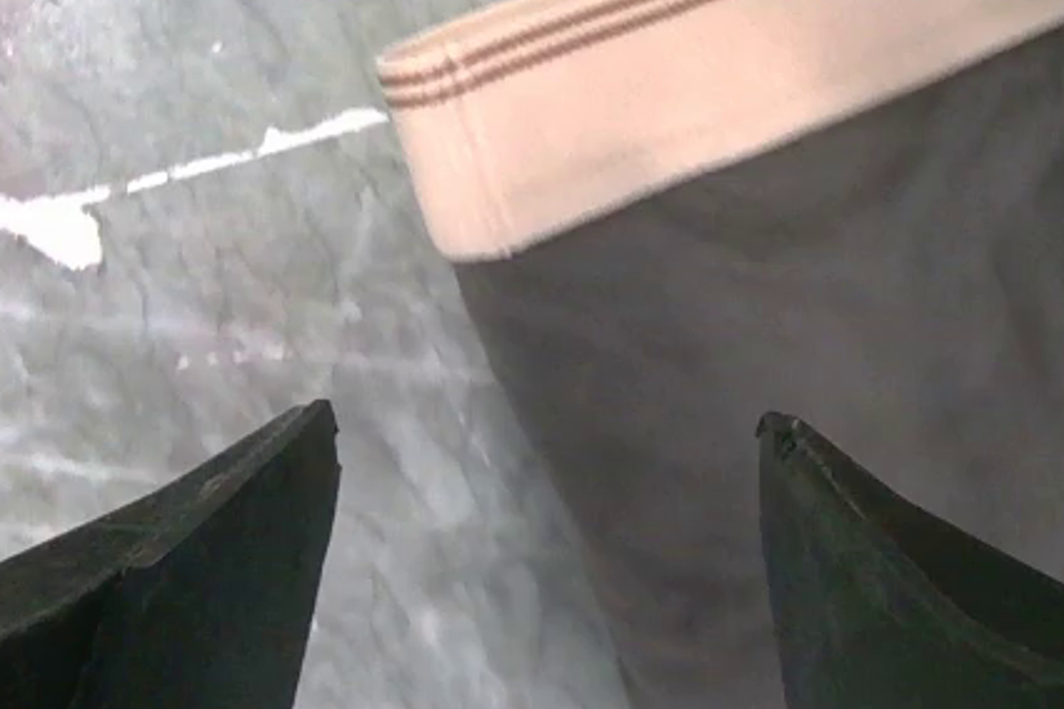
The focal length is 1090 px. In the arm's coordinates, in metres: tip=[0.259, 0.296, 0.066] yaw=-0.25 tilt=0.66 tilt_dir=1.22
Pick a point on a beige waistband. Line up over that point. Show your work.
Beige waistband: pixel (660, 66)
Going straight down, the gripper lands at: (529, 337)
Gap right in the image: about 0.024 m
Gap up in the image: about 0.049 m
Image right, in the arm's axes = (cos(yaw), sin(yaw)) = (cos(-0.25), sin(-0.25)) = (0.969, -0.247)
Image up, in the arm's axes = (-sin(yaw), cos(yaw)) = (0.247, 0.969)
Move = gap right * image right + gap up * image up = 0.024 * (0.969, -0.247) + 0.049 * (0.247, 0.969) = (0.035, 0.042) m
New position = tip + move = (0.259, 0.296) + (0.035, 0.042) = (0.294, 0.338) m
Distance to move = sqrt(0.035^2 + 0.042^2) = 0.055 m
Already lined up (within 0.02 m)? 0.055 >= 0.02, so no
